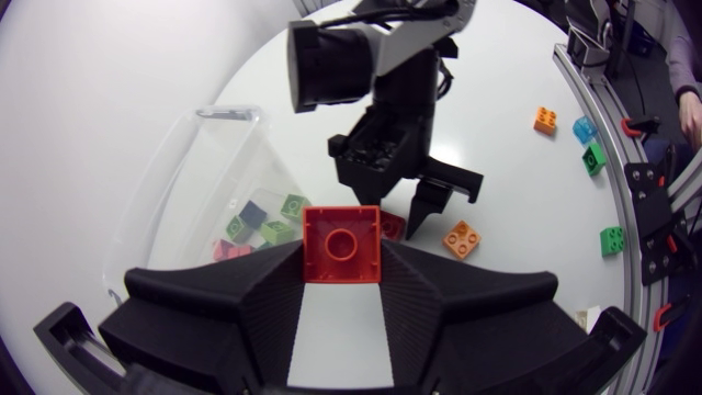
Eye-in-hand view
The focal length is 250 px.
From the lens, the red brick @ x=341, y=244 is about 9.9 cm away.
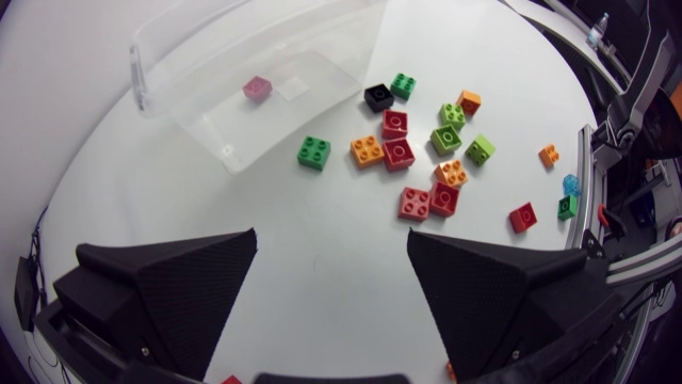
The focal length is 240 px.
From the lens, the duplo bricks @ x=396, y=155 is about 27.8 cm away.
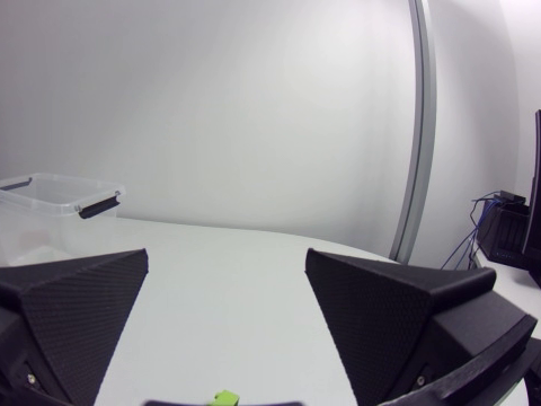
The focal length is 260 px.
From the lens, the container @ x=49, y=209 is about 25.4 cm away.
